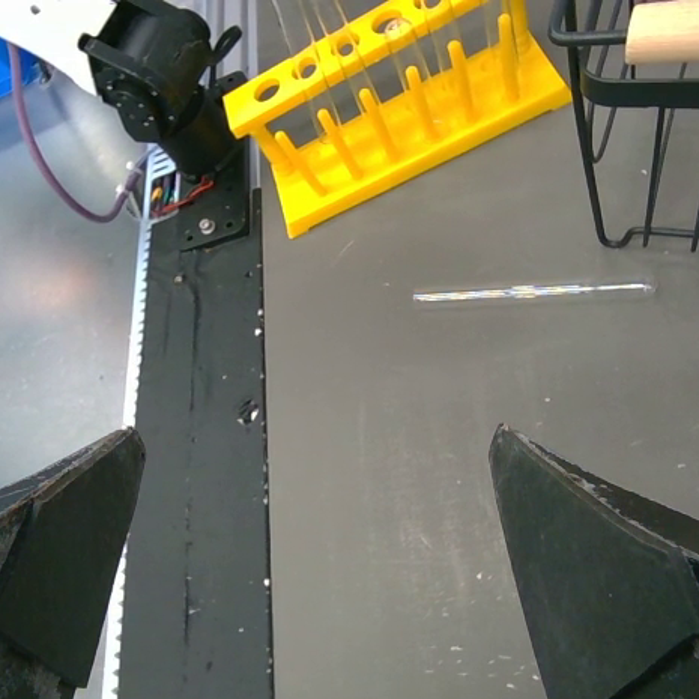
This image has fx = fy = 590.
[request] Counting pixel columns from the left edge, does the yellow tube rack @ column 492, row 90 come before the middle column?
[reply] No
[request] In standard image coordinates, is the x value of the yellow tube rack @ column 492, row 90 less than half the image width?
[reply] No
